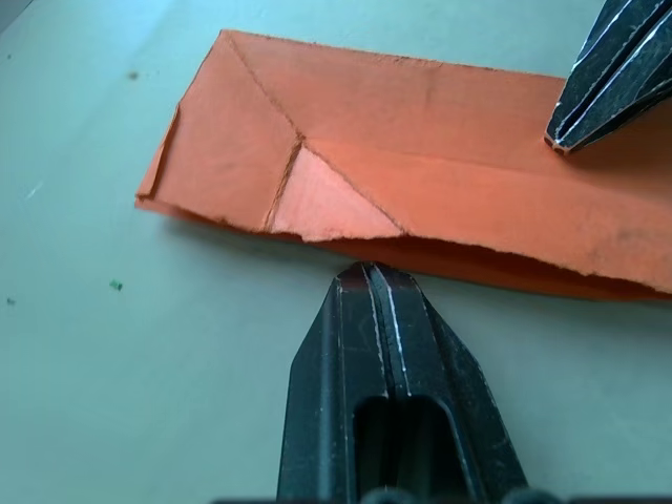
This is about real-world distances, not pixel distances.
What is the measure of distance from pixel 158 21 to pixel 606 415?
0.17 metres

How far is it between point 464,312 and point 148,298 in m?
0.07

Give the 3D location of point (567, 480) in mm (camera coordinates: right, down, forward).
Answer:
(44, 43, 77)

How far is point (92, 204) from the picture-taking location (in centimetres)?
11.2

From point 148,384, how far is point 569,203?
0.10 meters

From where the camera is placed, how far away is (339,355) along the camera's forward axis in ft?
0.20

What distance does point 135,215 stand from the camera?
110 mm

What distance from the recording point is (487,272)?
93mm

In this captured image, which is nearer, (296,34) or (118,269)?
(118,269)

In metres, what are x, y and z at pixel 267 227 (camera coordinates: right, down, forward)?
(-0.016, -0.006, 0.099)

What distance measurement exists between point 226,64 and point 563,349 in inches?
4.57

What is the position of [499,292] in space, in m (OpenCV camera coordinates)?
(0.038, 0.010, 0.095)

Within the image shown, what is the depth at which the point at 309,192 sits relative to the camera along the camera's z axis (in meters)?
0.10

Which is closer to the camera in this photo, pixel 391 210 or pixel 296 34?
pixel 391 210

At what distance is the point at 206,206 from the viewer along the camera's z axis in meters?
0.10

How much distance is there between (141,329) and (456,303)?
73 millimetres

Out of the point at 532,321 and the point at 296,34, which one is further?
the point at 296,34

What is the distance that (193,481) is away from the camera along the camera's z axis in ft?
0.26

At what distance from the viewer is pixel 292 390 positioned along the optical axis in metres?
0.06

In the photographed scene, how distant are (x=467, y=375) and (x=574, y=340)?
0.125 feet

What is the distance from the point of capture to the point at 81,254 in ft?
0.35
